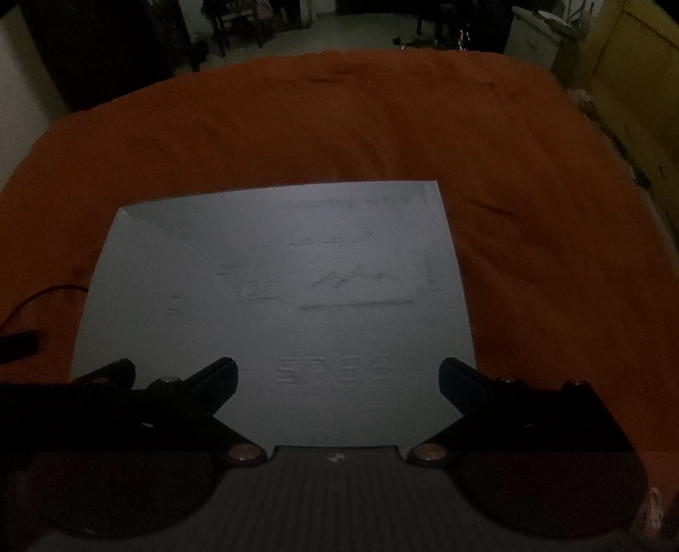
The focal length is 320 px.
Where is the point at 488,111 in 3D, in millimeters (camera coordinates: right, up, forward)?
(314, 398, 563)

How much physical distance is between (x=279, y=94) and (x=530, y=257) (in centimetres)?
61.2

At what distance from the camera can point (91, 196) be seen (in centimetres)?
49.9

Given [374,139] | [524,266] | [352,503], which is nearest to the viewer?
[352,503]

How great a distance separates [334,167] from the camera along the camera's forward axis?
19.06 inches

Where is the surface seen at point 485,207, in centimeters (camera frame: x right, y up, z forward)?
(21.3, 12.9, 44.0)

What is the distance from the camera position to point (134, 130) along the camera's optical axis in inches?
23.39

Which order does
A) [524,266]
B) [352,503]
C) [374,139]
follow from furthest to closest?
[374,139] > [524,266] > [352,503]

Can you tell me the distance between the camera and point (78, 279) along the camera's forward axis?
1.348ft

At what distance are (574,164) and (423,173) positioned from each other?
1.179 ft

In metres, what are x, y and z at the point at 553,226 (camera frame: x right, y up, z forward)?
(0.331, 0.105, 0.421)

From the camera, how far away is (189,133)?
560mm

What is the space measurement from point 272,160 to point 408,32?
2401mm

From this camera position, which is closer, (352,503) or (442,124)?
(352,503)

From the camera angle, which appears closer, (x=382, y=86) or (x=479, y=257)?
(x=479, y=257)

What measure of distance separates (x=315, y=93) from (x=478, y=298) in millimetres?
555

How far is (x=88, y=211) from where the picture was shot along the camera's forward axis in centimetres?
48.1

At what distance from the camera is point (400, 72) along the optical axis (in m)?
0.639

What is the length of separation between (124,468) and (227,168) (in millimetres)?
542

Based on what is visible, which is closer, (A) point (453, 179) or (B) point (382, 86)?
(A) point (453, 179)

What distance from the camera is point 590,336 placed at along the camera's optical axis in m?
0.338

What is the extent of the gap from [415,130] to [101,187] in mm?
660

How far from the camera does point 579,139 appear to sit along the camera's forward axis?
538mm
